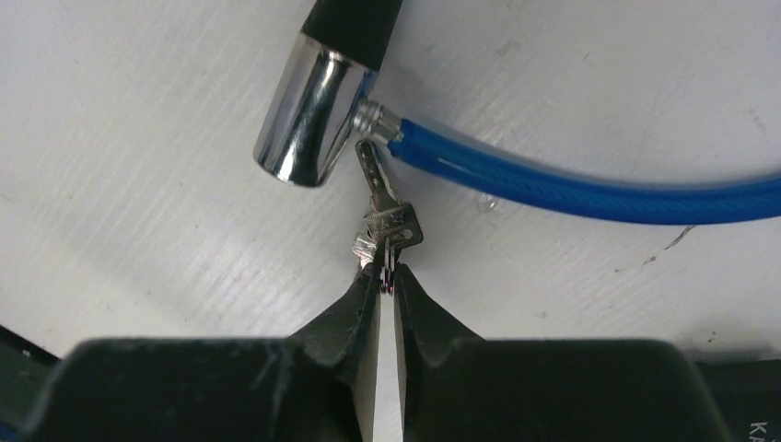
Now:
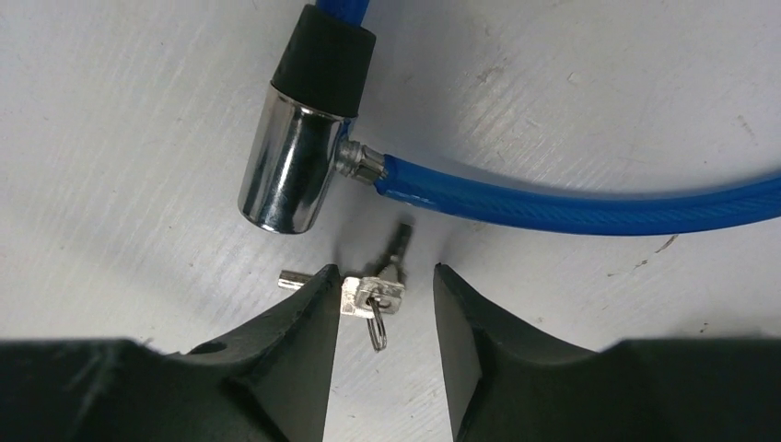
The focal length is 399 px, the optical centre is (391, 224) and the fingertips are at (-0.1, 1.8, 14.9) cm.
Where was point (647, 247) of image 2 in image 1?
[657, 242]
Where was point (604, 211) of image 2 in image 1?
[615, 196]
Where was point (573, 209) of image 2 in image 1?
[585, 191]
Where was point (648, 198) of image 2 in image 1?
[660, 189]
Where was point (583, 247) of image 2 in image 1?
[592, 237]
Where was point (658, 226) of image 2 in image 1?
[670, 215]
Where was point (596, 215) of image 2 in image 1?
[607, 198]
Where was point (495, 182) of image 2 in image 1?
[507, 158]
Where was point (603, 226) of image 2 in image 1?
[614, 211]
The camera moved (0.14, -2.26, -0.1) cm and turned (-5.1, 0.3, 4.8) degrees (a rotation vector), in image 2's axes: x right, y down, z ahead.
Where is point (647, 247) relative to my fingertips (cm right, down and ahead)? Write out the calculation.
Same point in image 1: (657, 242)
Lens distortion: small
Corrected for the turn = (657, 242) rotated by (5.1, -0.3, -4.8) degrees = (654, 184)
Disparity in y = 184 - 247 = -63 px
Pixels from centre = 184 - 224 = -40 px
Depth = (focal length · move down - pixels from centre · move ahead) / disparity = (399 · (-2.26) - (-40) · (-0.1)) / (-63) = (-901.74 - 4) / (-63) = -905.74 / (-63) = 14.4 cm
Right of the camera ≈ 9.4 cm
Down from the camera ≈ 0.8 cm
Offset = (right, down, depth) - fingertips = (9.4, 0.8, 14.4) - (-0.1, 1.8, 14.9) = (9.5, -1.0, -0.5) cm
Between the fingers? no
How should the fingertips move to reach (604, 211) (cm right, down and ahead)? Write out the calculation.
Same point in image 1: (615, 196)
Lens distortion: small
Corrected for the turn = (615, 196) rotated by (5.1, -0.3, -4.8) degrees = (610, 141)
Disparity in y = 141 - 211 = -70 px
Pixels from centre = 141 - 224 = -83 px
Depth = (focal length · move down - pixels from centre · move ahead) / disparity = (399 · (-2.26) - (-83) · (-0.1)) / (-70) = (-901.74 - 8.3) / (-70) = -910.04 / (-70) = 13.0 cm
Right of the camera = (x - centre x) · depth / focal length = (604 - 391) · 13.0 / 399 = 6.9 cm
Down from the camera = (y - centre y) · depth / focal length = (211 - 224) · 13.0 / 399 = -0.4 cm
Offset = (right, down, depth) - fingertips = (6.9, -0.4, 13.0) - (-0.1, 1.8, 14.9) = (7.0, -2.2, -1.9) cm
Between the fingers? no
